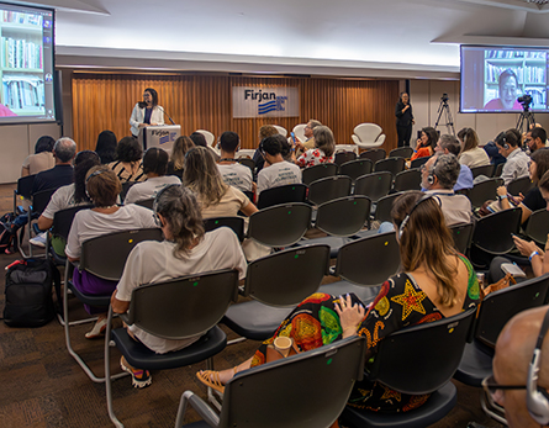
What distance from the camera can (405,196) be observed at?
231 cm

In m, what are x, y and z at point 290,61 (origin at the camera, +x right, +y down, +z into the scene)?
(0.41, -3.97, 13.50)

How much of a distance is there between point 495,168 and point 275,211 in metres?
4.30

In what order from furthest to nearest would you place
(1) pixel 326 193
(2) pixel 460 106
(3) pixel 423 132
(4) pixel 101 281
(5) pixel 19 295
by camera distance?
(2) pixel 460 106 > (3) pixel 423 132 > (1) pixel 326 193 > (5) pixel 19 295 > (4) pixel 101 281

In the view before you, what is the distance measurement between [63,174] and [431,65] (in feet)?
43.4

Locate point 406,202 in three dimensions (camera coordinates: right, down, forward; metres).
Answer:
(0.57, -0.05, 2.28)

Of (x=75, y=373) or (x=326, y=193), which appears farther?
(x=326, y=193)

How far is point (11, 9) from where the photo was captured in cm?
681

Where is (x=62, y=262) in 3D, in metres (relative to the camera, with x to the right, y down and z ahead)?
(-1.70, 0.38, 4.15)

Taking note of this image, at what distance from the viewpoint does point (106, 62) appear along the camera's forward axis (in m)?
11.3

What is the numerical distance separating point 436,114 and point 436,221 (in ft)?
56.1

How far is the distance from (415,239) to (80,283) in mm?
2262

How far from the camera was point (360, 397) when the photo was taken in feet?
7.02

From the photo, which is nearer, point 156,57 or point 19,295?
point 19,295

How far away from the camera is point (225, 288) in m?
2.69

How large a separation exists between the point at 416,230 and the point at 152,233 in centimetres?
181

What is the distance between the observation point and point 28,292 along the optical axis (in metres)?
4.06

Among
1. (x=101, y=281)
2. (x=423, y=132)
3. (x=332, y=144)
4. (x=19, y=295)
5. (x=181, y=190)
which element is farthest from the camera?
(x=423, y=132)

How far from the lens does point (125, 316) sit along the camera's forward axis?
8.36 feet

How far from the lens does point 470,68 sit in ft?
46.3

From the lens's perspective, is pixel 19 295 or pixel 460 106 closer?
pixel 19 295

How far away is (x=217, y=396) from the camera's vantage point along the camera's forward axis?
10.0 feet

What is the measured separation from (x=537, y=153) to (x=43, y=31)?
6.57 meters
